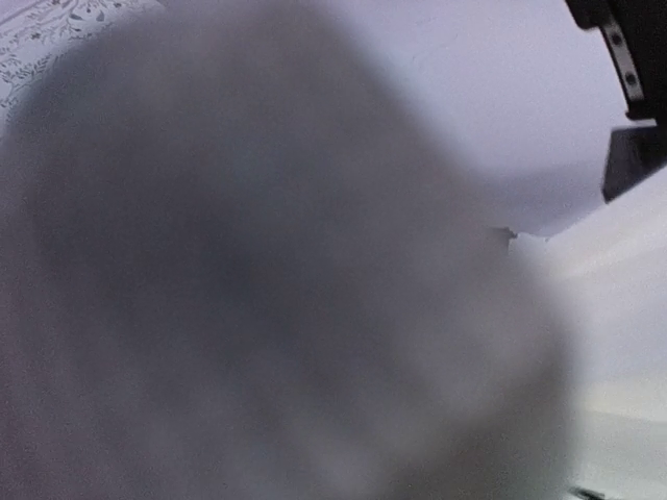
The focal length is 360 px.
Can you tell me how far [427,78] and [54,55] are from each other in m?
0.525

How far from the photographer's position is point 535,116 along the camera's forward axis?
0.420m

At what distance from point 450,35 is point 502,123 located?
0.147 m

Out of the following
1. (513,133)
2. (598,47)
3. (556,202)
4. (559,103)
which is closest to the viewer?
(598,47)

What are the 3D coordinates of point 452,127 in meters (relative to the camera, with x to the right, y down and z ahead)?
(0.185, -0.178, 0.497)

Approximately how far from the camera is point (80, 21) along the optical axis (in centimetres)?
36.3

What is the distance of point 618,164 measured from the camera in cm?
10.2

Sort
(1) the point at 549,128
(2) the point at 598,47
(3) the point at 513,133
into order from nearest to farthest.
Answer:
(2) the point at 598,47
(1) the point at 549,128
(3) the point at 513,133

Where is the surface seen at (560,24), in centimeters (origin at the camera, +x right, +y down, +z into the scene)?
(28.0, -26.9, 31.2)

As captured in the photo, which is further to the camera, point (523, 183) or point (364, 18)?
point (523, 183)

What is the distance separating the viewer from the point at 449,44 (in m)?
0.402

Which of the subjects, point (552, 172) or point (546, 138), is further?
point (552, 172)

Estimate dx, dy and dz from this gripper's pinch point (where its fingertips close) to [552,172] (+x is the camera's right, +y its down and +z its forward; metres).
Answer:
(0.342, -0.164, 0.373)

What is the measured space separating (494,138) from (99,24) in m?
0.618

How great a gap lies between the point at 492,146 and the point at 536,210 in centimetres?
14.4

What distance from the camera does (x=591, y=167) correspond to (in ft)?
1.392

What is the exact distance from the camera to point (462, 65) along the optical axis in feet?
1.367

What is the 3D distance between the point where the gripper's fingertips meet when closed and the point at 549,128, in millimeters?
502

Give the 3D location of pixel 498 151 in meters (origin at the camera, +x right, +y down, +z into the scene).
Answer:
(0.258, -0.144, 0.491)

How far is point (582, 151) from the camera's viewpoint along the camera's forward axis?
417 mm

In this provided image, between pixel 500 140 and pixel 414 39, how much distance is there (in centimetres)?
19.5

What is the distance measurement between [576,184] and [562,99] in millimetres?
146

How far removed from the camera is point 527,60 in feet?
1.209

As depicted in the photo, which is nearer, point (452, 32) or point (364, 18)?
point (452, 32)

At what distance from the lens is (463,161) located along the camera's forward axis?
0.532m
